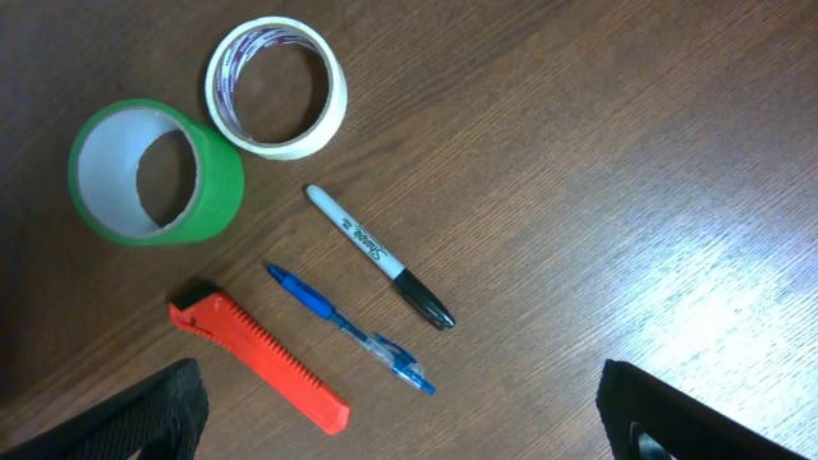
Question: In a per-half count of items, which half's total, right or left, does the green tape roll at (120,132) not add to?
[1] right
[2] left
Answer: [1]

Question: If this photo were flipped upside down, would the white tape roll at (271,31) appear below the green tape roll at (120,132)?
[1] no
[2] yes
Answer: [2]

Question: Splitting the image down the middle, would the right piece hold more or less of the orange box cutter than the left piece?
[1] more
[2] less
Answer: [2]

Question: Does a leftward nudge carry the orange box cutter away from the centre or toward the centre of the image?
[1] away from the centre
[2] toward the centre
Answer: [1]

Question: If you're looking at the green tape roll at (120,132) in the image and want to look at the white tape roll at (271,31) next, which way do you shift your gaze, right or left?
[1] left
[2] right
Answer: [2]

